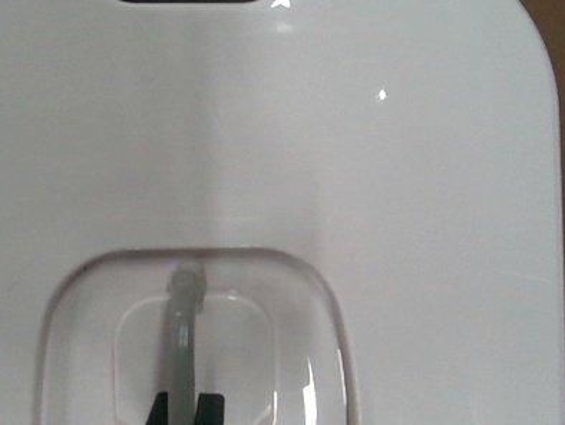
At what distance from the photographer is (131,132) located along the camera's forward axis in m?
0.16

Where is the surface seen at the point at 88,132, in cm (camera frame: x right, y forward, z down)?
(-5.8, 16.2, -2.4)

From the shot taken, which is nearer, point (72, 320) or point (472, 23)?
point (72, 320)

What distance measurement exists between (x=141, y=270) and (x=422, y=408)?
0.310 ft

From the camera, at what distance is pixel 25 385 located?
0.15 meters

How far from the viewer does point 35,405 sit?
0.15m

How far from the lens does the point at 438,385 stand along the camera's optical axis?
17.2 centimetres

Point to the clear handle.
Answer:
[185,318]

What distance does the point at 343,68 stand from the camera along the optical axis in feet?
0.57

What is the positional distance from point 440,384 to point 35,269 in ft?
0.42

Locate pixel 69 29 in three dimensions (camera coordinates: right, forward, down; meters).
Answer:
(-0.064, 0.162, -0.055)

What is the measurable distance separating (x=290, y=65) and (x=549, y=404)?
0.13 meters

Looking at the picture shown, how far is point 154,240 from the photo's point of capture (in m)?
0.16

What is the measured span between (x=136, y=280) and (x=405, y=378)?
0.282 feet

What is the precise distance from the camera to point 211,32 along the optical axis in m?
0.17

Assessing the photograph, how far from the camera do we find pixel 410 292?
172 mm

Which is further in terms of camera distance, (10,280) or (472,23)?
(472,23)
